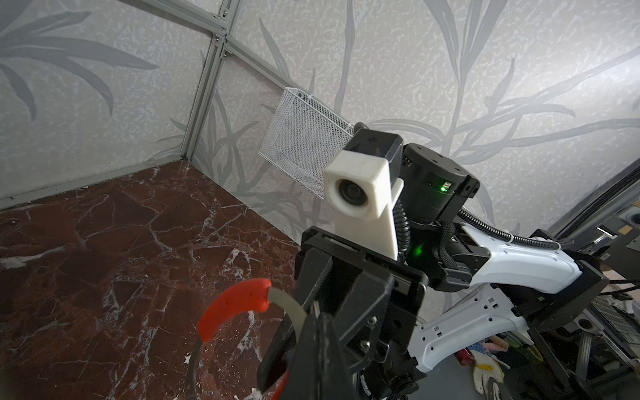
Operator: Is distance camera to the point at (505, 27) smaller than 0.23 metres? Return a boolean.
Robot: False
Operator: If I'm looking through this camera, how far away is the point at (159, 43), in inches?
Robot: Roughly 19.9 inches.
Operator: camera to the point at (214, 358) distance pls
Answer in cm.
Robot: Roughly 39.0 centimetres.
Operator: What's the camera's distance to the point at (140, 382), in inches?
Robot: Roughly 12.7 inches.
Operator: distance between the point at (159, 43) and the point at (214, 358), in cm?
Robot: Roughly 62.4 centimetres.
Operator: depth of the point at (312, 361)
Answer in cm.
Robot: Roughly 6.9 centimetres.
